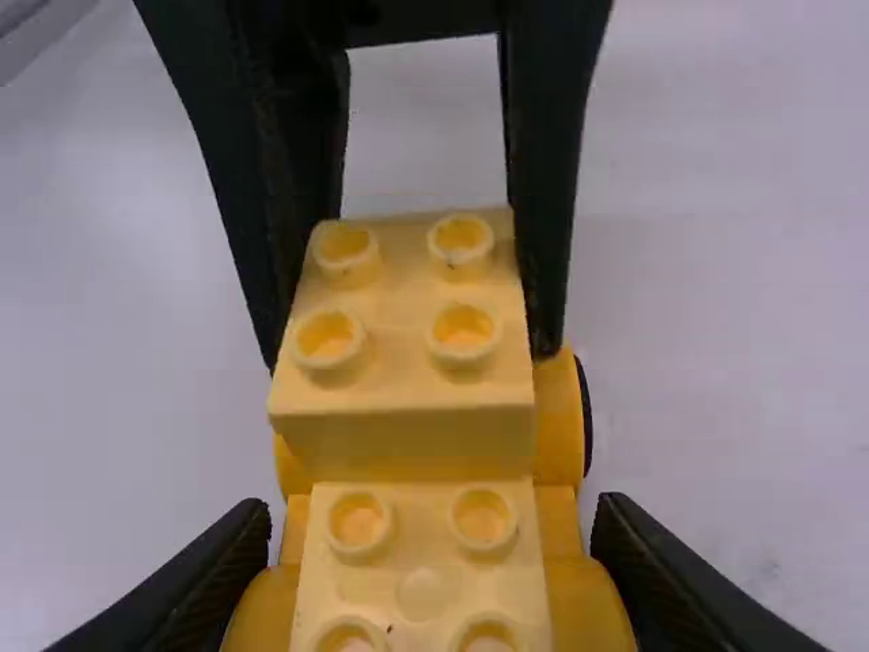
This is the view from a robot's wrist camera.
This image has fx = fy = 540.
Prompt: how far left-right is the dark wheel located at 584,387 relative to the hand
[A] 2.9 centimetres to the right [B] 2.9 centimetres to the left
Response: [A]

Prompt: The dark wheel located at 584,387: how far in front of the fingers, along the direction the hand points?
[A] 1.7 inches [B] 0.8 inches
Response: [B]

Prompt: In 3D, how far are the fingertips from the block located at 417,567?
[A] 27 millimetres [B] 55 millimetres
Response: [A]

